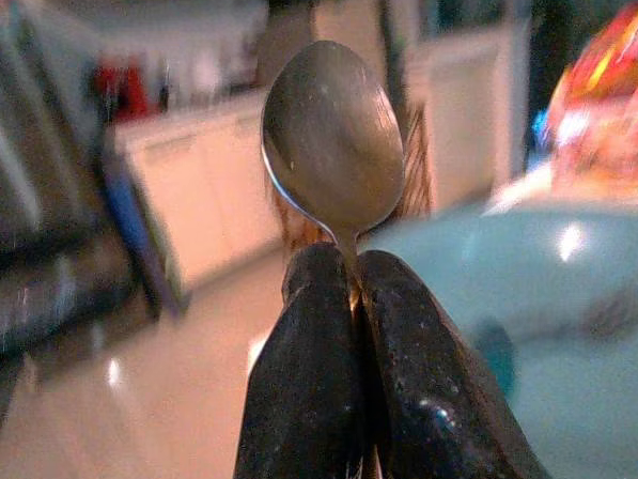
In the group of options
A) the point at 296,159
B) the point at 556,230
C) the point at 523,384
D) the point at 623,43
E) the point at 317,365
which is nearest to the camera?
the point at 317,365

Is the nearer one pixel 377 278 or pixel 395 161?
pixel 377 278

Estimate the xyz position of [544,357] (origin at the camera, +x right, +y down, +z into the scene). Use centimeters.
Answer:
(10.2, 5.3, 19.8)

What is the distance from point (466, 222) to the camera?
300mm

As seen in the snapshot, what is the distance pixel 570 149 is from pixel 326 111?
0.371 meters

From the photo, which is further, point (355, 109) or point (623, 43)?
point (623, 43)

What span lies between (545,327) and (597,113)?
0.262 m

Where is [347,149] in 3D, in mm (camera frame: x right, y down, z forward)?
(8, -25, 119)

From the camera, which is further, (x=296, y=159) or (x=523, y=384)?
(x=523, y=384)

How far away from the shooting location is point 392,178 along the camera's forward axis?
0.394 feet

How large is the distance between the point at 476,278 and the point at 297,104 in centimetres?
18.6

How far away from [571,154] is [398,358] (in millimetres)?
423

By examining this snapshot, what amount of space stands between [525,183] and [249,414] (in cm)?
42.8

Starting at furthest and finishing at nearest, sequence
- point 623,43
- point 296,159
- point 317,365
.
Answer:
point 623,43, point 296,159, point 317,365

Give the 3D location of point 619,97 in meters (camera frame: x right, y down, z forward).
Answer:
(0.257, -0.121, 0.373)

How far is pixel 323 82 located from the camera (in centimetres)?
12.4

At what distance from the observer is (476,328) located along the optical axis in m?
0.227

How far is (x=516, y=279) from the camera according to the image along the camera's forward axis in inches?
10.03

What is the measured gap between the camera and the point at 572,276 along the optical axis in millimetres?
245

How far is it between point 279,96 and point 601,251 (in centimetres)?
22.3

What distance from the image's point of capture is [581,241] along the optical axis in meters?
0.264

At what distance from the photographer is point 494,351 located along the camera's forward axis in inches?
8.27

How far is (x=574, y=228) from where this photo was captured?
27.1cm
